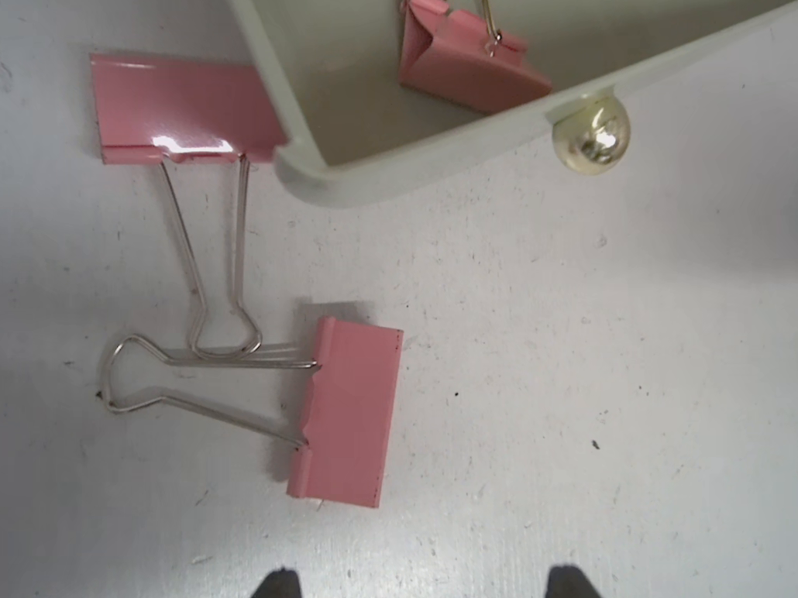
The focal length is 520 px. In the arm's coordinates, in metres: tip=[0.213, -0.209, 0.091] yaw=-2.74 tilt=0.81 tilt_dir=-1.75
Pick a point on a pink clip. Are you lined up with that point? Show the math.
Pink clip: pixel (345, 414)
Spot straight below the gripper: (275, 502)
Offset right in the image ≈ 0.018 m
Offset up in the image ≈ 0.025 m
Image right, in the arm's axes = (cos(yaw), sin(yaw)) = (cos(-2.74), sin(-2.74)) = (-0.920, -0.391)
Image up, in the arm's axes = (-sin(yaw), cos(yaw)) = (0.391, -0.920)
Move = offset right × image right + offset up × image up = 0.018 × (-0.920, -0.391) + 0.025 × (0.391, -0.920) = (-0.007, -0.030) m
New position = tip + move = (0.213, -0.209) + (-0.007, -0.030) = (0.206, -0.239) m
Distance to move = √((-0.007)² + (-0.030)²) = 0.031 m
Lined up (within 0.02 m)? 0.031 ≥ 0.02, so no
